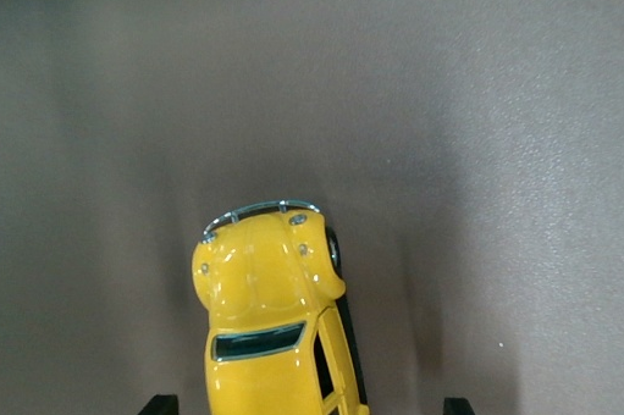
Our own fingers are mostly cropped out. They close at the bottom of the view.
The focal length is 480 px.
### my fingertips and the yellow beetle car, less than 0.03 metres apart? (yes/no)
No

